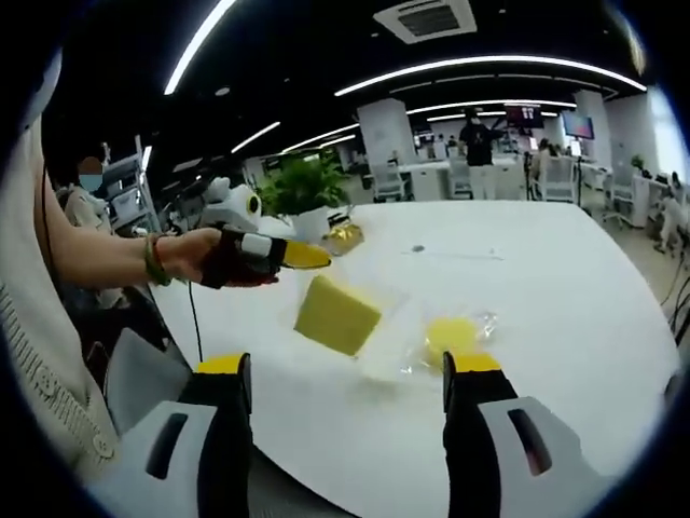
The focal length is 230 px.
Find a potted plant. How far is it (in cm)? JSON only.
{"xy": [300, 193], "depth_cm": 81.2}
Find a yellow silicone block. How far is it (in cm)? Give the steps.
Position in the image: (334, 317)
Edge pixels: (304, 300), (368, 335)
Size in pixels = sqrt((368 - 304)^2 + (335 - 300)^2) = 73 px
Real size ≈ 8.1 cm
Depth = focal length * real size / size in pixels = 230 * 8.1 / 73 = 25.5 cm
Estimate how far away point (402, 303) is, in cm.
43.3
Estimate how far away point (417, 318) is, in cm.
38.1
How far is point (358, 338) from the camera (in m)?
0.24
